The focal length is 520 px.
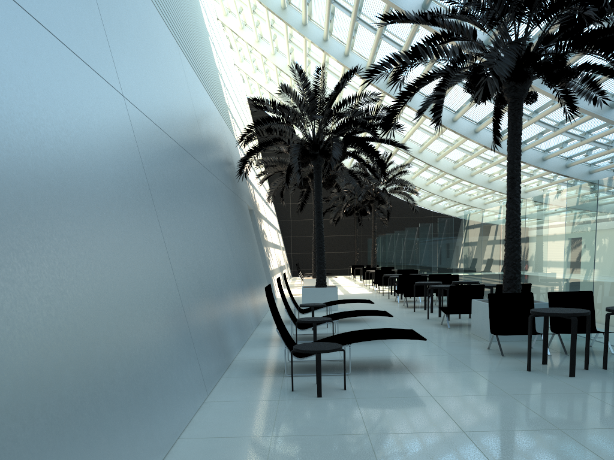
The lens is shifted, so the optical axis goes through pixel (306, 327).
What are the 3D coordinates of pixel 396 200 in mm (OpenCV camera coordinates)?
(6659, -9386, 38831)

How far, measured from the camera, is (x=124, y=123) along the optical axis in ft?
17.0

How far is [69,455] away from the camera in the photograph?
270 cm

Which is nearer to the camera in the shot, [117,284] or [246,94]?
[117,284]

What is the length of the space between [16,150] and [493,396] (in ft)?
15.6

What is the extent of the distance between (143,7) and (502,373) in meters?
7.19

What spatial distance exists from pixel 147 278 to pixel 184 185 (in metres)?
3.16

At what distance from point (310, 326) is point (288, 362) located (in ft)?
5.65

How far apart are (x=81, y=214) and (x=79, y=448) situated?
5.50ft

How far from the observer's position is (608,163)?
19.8 meters

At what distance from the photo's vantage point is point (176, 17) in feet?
35.7

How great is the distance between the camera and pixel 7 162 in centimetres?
281

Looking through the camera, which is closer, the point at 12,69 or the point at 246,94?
the point at 12,69

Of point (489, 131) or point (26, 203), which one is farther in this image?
point (489, 131)

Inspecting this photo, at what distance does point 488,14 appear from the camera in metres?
8.29

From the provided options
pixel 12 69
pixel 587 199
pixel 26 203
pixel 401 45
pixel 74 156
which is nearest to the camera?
pixel 26 203

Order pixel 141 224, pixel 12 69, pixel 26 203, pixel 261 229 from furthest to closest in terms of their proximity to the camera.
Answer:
pixel 261 229 → pixel 141 224 → pixel 12 69 → pixel 26 203

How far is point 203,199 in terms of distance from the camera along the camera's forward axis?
8711 millimetres

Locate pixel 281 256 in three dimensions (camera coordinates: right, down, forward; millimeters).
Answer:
(-1502, -4198, 30820)

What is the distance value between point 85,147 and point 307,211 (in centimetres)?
3570

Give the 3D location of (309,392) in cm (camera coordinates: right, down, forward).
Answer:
(3, 73, 591)

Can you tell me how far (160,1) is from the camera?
9.30m

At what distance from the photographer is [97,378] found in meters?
3.24
